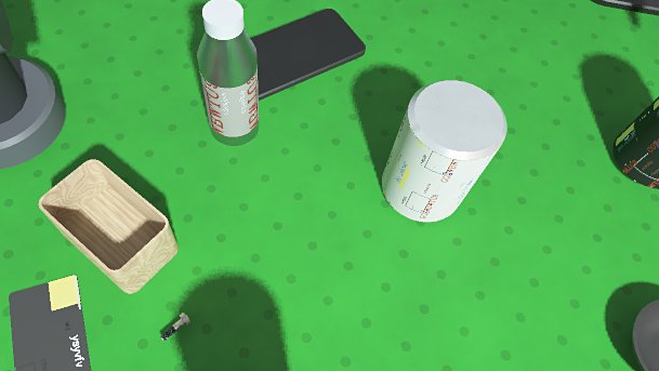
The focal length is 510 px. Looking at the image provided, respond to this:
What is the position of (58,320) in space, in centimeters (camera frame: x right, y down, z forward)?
(-21.4, 10.7, 38.7)

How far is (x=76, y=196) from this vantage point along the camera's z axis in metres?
0.418

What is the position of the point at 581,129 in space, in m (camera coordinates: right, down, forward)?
(0.252, -0.056, 0.536)

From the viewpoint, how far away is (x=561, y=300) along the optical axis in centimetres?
44.1

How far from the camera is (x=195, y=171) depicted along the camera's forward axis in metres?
0.467

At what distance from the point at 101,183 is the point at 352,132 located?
0.238m

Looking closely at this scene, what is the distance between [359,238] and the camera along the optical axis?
45.0 centimetres

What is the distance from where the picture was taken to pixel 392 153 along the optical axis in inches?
17.20

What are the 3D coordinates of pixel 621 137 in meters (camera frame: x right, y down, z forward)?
(0.276, -0.045, 0.510)

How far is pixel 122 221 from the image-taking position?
17.00 inches

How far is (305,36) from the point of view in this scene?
0.554 metres

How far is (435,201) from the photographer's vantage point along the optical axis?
427 millimetres

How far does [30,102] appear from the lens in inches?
17.53
